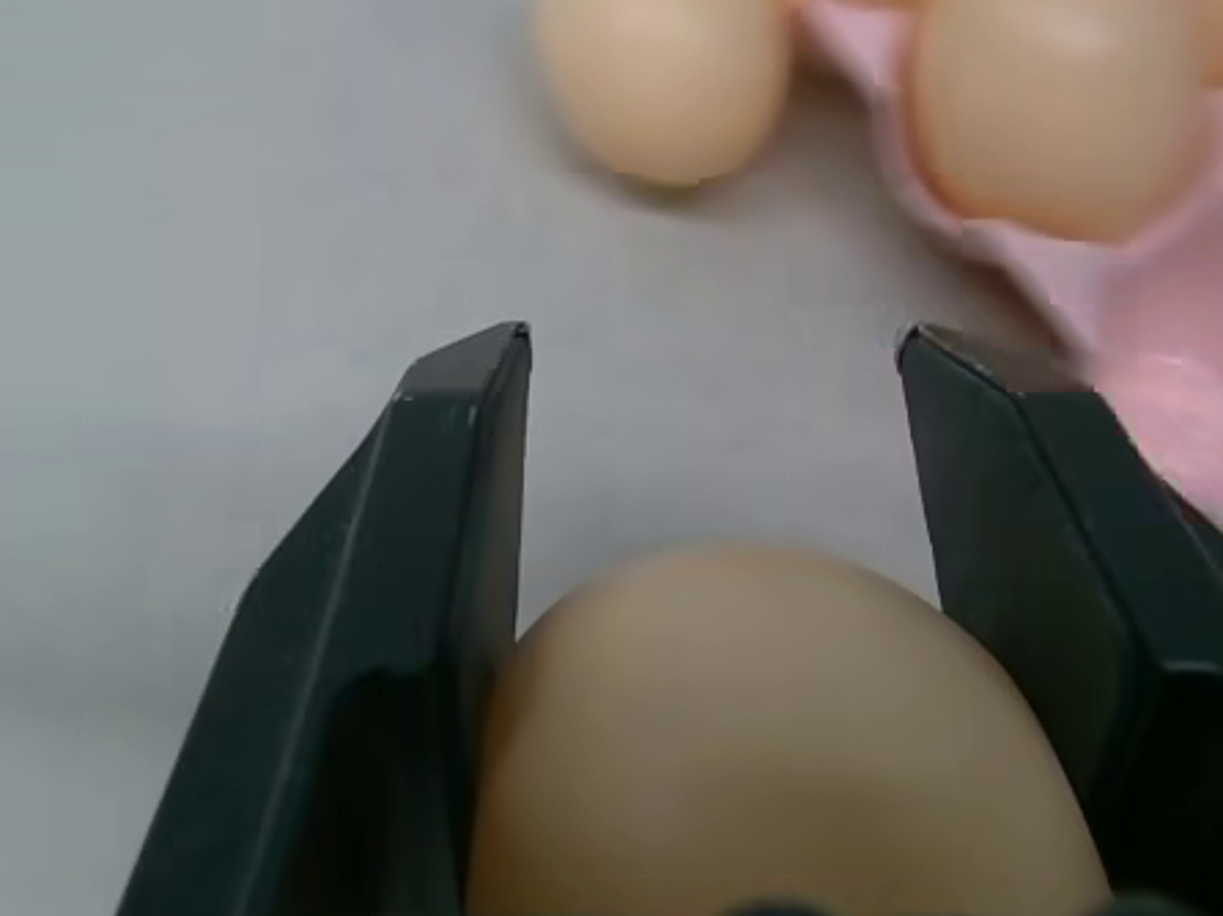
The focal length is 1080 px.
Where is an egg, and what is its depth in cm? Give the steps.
Pixel: (736, 728)
Opposite edges: (485, 744), (1044, 740)
Apparent size = √((1044 − 485)² + (744 − 740)²) = 559 px
Physical size ≈ 3.6 cm
Depth = focal length × physical size / apparent size = 1080 × 3.6 / 559 = 7.0 cm
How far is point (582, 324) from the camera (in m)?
0.161
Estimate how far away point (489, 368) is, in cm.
8.5
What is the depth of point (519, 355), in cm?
9.7
